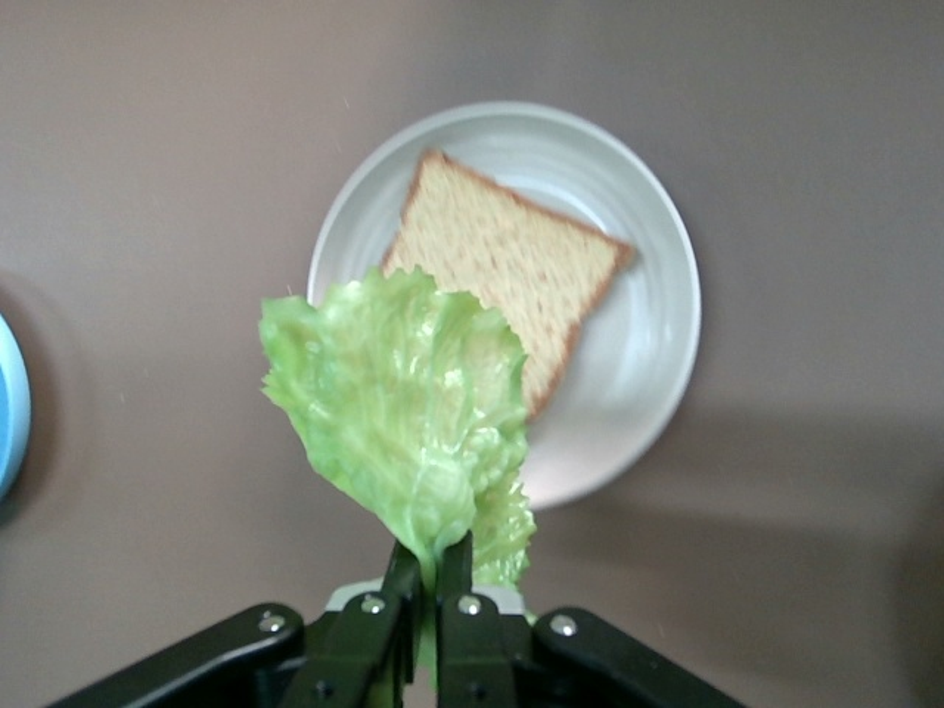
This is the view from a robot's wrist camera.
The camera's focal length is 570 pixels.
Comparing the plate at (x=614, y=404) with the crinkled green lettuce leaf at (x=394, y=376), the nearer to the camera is the crinkled green lettuce leaf.
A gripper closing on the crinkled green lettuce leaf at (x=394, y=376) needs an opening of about 5.9 cm.
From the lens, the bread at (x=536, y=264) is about 27.7 cm away.
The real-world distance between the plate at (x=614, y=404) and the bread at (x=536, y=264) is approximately 7.8 cm.
